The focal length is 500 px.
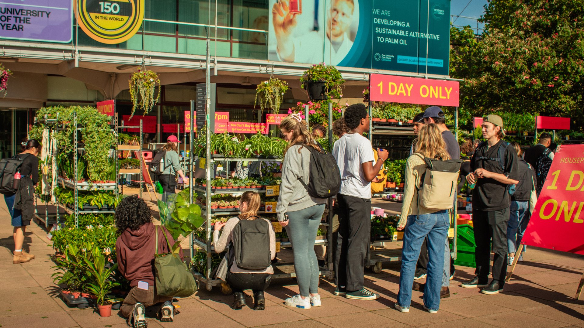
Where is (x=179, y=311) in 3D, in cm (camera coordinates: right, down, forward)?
(-107, 140, 475)

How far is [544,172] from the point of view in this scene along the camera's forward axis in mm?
8062

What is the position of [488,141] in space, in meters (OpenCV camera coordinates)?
(2.18, -0.25, 5.55)

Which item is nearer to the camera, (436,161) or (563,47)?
(436,161)

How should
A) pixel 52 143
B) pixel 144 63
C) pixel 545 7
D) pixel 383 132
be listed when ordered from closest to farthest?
pixel 383 132
pixel 52 143
pixel 144 63
pixel 545 7

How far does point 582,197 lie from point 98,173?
6508 mm

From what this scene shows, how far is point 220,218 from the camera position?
563cm

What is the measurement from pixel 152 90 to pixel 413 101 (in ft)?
29.8

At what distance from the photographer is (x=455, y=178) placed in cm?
480

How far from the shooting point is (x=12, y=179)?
6.72 meters

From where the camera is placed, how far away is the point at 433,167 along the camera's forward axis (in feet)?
15.4

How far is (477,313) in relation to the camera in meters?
4.79

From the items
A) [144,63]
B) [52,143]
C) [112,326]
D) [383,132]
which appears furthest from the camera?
[144,63]

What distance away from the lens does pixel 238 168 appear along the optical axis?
852 cm

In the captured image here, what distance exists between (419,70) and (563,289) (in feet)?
46.1

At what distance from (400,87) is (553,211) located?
7.36 feet

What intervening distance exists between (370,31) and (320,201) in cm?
1412

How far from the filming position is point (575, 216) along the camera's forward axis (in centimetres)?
520

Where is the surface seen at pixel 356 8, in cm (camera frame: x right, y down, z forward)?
(226, -548, 1762)

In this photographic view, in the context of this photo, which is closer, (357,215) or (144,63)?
(357,215)

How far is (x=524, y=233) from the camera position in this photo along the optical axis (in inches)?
212

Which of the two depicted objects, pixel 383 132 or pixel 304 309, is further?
pixel 383 132

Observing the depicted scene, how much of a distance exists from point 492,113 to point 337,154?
52.3 ft
